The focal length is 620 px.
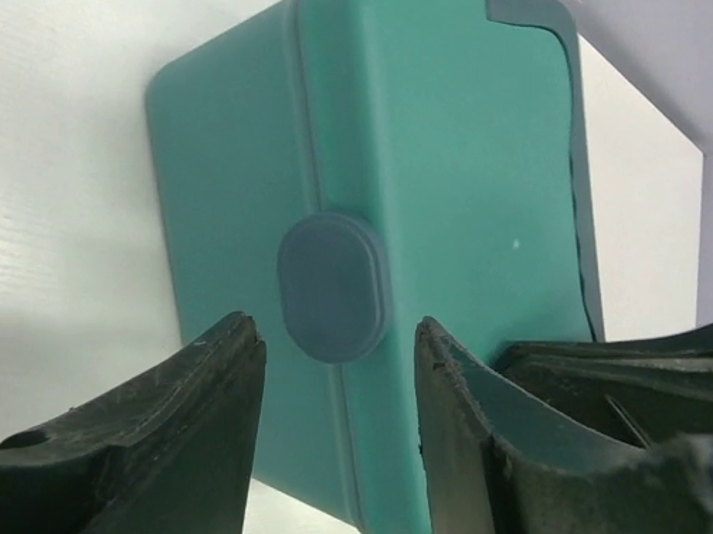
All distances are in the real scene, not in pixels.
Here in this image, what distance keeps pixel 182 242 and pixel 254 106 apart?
90 mm

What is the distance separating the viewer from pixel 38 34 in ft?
0.865

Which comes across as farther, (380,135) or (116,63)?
(116,63)

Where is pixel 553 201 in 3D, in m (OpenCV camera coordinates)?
(0.086, -0.029, 0.268)

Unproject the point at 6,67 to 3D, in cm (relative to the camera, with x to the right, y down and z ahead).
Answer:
(-14.7, -8.4, 25.5)

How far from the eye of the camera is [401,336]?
203mm

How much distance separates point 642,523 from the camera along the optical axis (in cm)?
3.3

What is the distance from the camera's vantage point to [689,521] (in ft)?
0.102

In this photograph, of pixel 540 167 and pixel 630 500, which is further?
pixel 540 167

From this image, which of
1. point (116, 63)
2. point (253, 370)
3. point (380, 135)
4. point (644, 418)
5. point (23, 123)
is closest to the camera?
point (253, 370)

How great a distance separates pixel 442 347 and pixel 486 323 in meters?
0.122

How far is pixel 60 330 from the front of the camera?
271mm

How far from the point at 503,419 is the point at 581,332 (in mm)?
219

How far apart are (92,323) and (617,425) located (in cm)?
22.5

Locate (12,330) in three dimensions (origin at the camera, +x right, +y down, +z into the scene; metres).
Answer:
(-0.145, 0.027, 0.257)

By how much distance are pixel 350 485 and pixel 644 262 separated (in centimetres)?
62.0

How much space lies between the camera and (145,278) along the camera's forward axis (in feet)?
0.980

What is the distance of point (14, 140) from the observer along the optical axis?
0.257 m

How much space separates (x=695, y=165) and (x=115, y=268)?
2.772ft

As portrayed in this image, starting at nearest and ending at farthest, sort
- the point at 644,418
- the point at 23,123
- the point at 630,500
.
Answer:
the point at 630,500 < the point at 644,418 < the point at 23,123

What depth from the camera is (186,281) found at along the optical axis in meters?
0.293

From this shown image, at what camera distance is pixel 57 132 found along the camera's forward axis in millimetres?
270

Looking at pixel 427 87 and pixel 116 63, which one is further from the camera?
pixel 116 63
